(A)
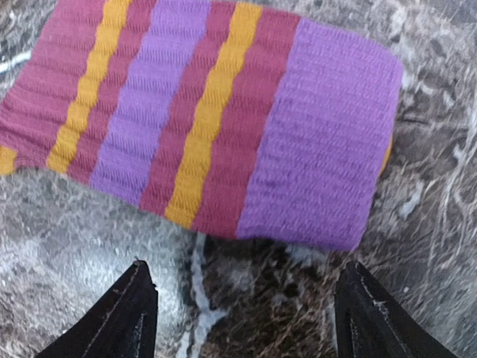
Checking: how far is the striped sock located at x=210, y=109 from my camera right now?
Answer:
9.7 centimeters
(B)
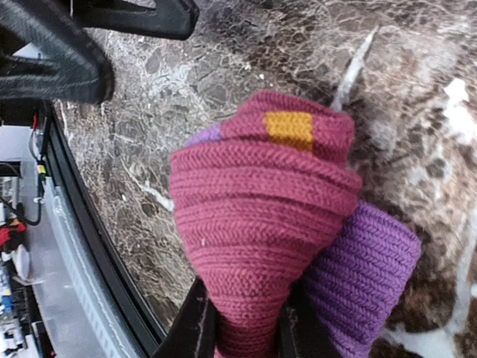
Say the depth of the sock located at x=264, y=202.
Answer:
6.2 centimeters
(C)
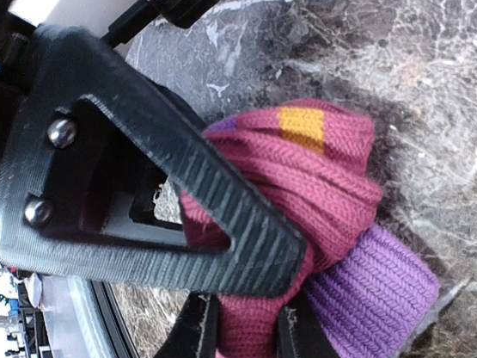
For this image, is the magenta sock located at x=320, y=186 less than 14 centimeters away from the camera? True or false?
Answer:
True
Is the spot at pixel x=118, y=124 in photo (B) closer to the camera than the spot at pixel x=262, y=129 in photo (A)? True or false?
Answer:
False
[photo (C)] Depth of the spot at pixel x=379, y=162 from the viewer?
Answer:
7.8 centimeters
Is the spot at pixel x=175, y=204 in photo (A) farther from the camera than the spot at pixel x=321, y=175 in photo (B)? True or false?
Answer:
True
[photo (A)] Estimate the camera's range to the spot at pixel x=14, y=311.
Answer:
11.5 centimeters
